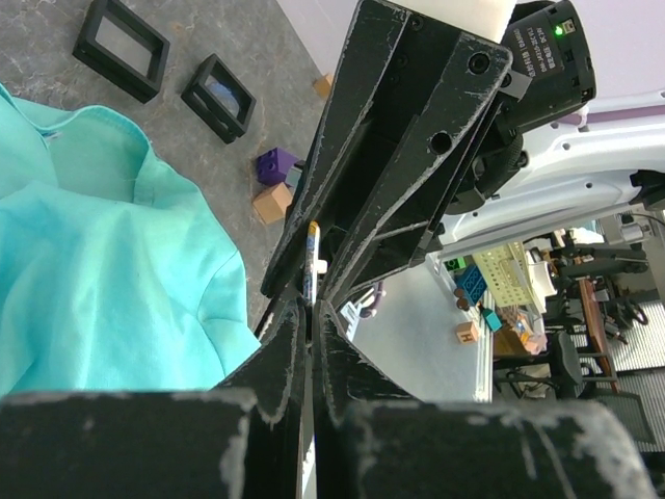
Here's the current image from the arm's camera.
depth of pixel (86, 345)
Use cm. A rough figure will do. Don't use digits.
twenty-five centimetres
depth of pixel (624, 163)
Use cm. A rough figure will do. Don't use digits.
thirty-six centimetres
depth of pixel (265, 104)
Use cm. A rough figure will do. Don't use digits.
fifty-six centimetres
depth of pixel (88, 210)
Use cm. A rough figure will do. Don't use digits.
twenty-five centimetres
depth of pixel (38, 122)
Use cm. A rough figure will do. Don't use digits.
thirty-one centimetres
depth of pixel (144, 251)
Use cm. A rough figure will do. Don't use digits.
twenty-seven centimetres
